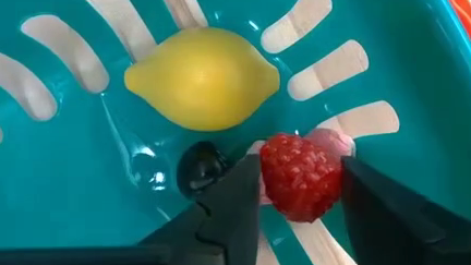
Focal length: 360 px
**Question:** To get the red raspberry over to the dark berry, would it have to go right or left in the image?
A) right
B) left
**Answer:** B

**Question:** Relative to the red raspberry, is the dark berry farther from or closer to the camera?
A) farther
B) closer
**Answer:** A

